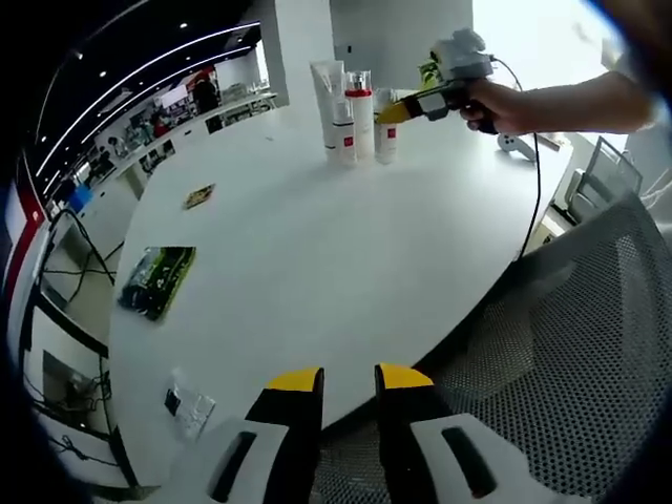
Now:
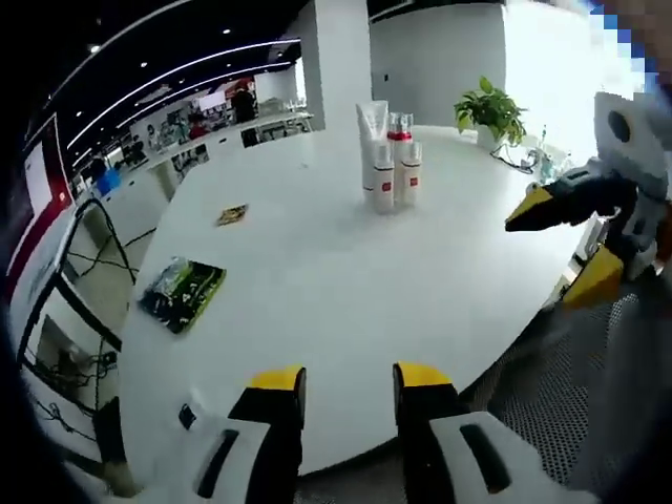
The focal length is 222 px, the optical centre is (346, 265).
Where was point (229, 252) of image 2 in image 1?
[198, 231]
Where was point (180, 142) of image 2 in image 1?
[145, 143]
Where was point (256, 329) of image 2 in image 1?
[229, 299]
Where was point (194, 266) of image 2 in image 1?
[166, 251]
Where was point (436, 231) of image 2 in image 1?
[406, 181]
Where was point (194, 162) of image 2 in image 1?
[162, 159]
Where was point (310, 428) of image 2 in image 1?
hidden
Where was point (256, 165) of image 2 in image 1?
[221, 146]
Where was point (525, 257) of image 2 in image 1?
[503, 201]
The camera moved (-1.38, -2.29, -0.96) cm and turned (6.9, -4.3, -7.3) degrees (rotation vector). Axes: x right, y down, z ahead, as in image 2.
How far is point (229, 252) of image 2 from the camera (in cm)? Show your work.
Match in image 1: (198, 231)
Lens distortion: too large to triangulate
Depth ≈ 30.6 cm
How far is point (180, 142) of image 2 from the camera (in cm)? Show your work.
Match in image 1: (145, 143)
Lens distortion: too large to triangulate
Depth ≈ 341.9 cm
